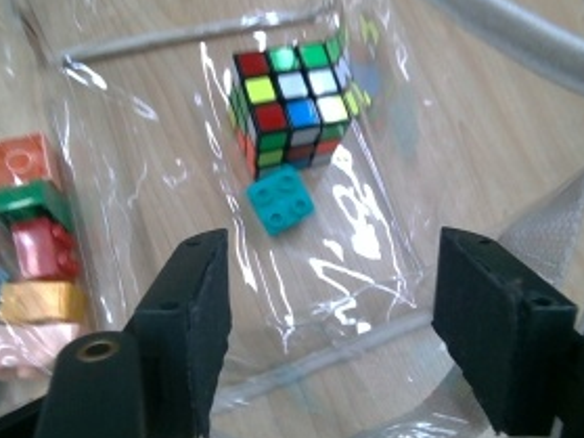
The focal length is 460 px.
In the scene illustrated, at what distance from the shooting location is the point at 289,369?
25.6cm

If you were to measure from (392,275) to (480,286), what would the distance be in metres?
0.210

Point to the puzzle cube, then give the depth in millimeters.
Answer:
[292, 105], 253 millimeters

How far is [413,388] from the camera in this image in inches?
10.53

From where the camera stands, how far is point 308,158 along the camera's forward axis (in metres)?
0.287

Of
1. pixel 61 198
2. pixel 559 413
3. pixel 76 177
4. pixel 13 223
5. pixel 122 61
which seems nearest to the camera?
pixel 559 413

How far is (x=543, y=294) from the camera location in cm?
7.3

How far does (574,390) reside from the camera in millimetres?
67

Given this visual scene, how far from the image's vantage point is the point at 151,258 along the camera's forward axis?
27.1 centimetres

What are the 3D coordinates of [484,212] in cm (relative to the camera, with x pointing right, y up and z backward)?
(13.5, 0.4, -31.7)

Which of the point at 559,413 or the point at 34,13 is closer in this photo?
the point at 559,413

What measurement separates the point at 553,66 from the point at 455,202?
0.789 ft

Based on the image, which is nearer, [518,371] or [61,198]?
[518,371]

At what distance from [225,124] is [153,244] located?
0.094 meters

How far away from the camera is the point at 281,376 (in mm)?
254

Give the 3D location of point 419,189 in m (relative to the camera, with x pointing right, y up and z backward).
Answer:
(0.088, 0.020, -0.315)

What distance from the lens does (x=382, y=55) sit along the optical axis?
1.144ft

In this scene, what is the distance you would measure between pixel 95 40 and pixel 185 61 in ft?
0.206
